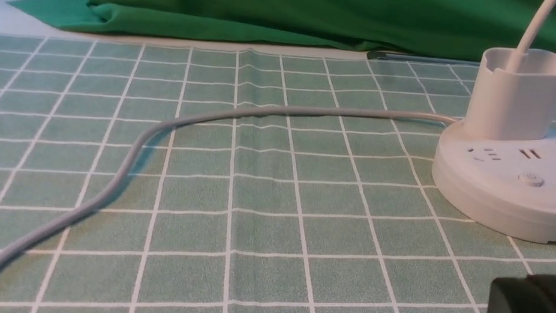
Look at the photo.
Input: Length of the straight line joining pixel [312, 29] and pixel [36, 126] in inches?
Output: 11.6
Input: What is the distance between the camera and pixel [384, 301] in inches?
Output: 11.4
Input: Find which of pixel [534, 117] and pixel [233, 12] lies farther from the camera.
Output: pixel [233, 12]
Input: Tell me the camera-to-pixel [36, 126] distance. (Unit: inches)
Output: 16.3
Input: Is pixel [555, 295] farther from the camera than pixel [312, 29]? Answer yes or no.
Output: No
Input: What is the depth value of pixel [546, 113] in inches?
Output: 14.7
